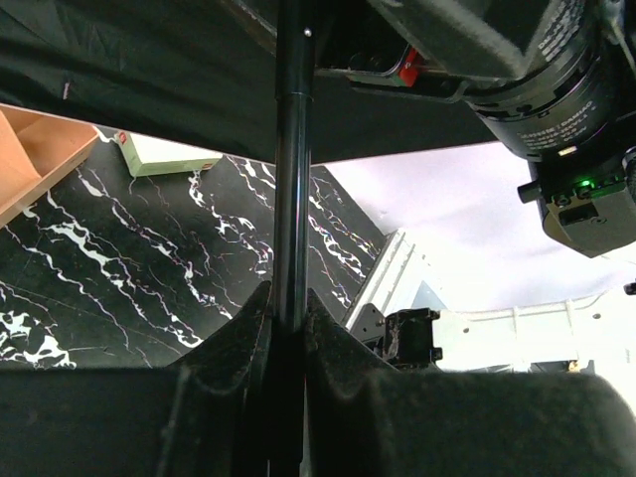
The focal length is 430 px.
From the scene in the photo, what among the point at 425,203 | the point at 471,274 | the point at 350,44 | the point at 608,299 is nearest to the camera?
the point at 350,44

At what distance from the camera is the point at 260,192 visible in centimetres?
61.6

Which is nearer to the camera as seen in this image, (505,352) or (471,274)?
(505,352)

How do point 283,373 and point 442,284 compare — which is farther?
point 442,284

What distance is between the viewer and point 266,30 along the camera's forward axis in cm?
14.3

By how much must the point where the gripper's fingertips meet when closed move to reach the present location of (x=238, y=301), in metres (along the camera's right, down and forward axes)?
(-0.086, 0.058, 0.372)

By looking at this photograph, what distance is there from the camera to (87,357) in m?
0.39

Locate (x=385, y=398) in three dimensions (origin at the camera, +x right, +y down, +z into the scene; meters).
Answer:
(0.005, 0.012, 0.033)

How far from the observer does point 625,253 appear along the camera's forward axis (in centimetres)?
27.3

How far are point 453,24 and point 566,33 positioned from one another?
90mm

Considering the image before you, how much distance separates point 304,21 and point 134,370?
11.5 centimetres

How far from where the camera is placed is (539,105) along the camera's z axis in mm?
183

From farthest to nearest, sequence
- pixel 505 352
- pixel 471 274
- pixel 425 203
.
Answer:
1. pixel 471 274
2. pixel 425 203
3. pixel 505 352

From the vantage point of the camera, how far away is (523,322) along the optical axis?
0.45m

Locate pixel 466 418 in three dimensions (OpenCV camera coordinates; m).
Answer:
(0.011, 0.013, 0.032)

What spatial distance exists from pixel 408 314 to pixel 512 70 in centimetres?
43.0

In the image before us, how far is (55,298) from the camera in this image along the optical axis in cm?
38.9

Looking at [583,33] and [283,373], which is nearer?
[283,373]

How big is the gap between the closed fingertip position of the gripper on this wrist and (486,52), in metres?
0.09

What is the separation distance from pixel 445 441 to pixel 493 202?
0.71 m

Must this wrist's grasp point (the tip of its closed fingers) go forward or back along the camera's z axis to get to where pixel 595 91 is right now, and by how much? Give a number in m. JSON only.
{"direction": "forward", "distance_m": 0.037}

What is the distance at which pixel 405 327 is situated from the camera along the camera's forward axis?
50.5 centimetres

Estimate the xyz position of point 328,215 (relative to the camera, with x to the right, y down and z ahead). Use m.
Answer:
(0.016, -0.037, 0.691)

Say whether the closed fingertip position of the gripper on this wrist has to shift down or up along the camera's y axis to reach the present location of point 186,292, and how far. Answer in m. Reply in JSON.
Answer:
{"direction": "down", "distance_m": 0.042}

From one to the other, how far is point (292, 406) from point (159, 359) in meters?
0.38

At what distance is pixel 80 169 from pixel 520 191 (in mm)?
429

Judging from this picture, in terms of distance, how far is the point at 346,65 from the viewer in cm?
15.3
